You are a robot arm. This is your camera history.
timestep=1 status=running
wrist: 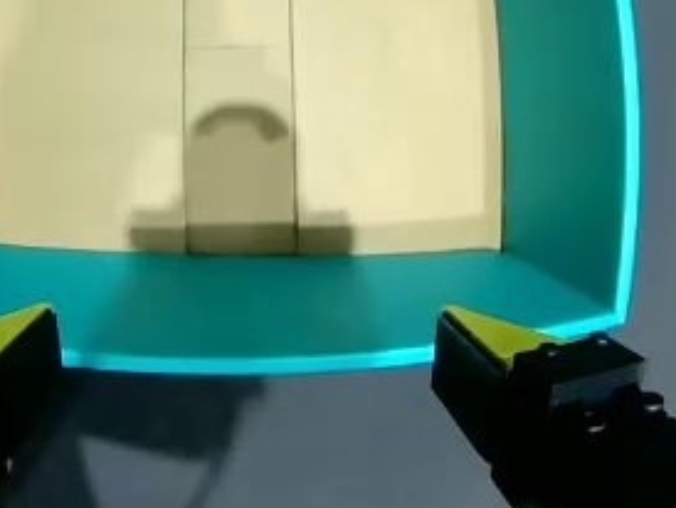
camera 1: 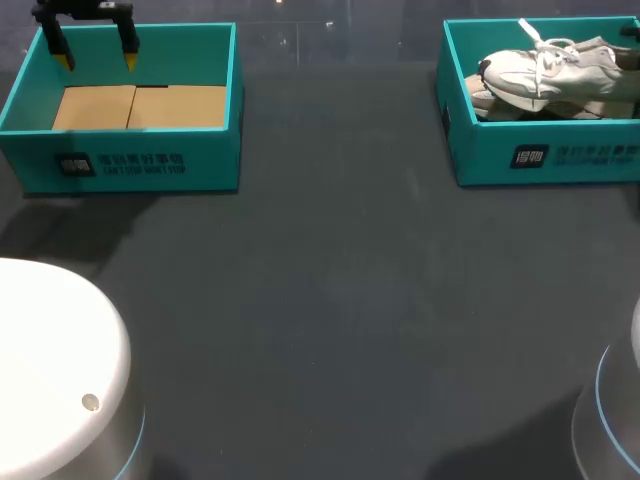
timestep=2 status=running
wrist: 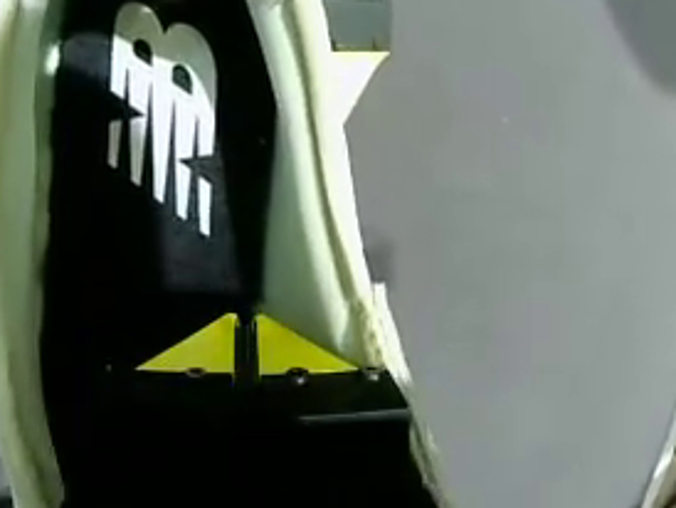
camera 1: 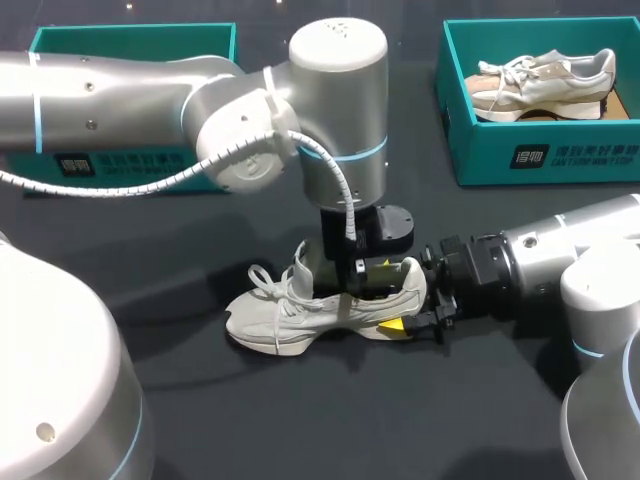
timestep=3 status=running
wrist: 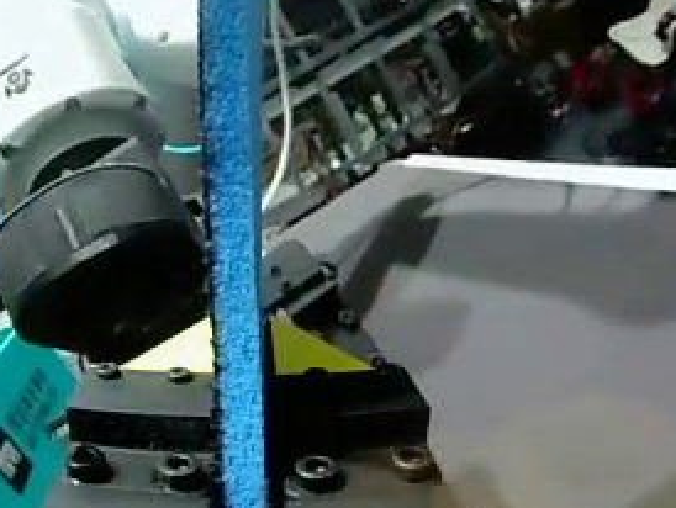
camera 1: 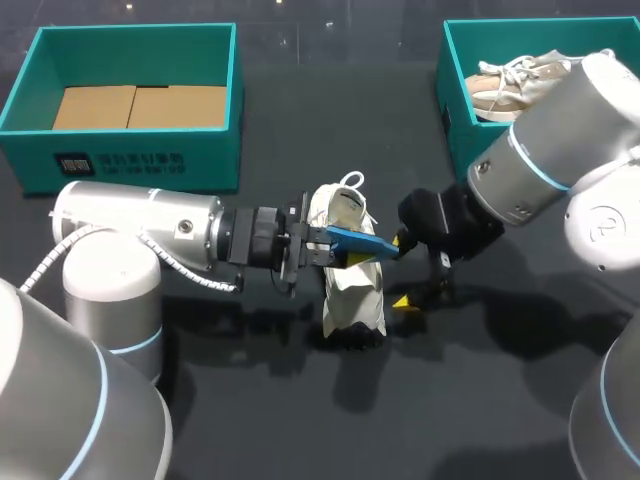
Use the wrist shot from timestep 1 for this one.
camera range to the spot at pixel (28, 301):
9.1in
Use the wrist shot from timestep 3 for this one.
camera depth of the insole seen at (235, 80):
2.3in
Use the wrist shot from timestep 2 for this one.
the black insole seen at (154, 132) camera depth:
4.7in
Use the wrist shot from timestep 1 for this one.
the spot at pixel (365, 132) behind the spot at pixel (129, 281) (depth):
2.0in
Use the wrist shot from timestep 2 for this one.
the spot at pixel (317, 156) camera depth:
3.5in
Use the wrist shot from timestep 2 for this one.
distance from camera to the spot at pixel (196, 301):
5.4in
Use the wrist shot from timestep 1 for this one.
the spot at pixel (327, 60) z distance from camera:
12.1in
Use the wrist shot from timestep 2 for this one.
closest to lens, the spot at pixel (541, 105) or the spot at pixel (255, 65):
the spot at pixel (255, 65)
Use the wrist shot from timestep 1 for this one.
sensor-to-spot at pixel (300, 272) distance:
11.9in
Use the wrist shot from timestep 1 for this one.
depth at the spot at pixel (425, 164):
13.2in
